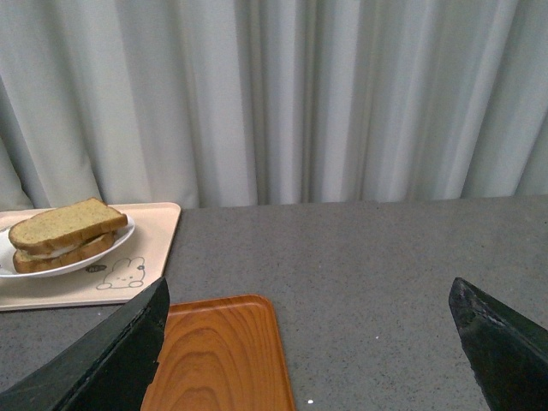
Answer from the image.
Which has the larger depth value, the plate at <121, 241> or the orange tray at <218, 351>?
The plate.

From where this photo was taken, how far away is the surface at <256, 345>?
41.1 centimeters.

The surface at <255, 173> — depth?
Estimated at 69.9 centimeters.

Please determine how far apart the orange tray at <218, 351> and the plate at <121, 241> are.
I'd say 25.4 centimeters.

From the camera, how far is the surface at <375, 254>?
57.0 centimeters or so.

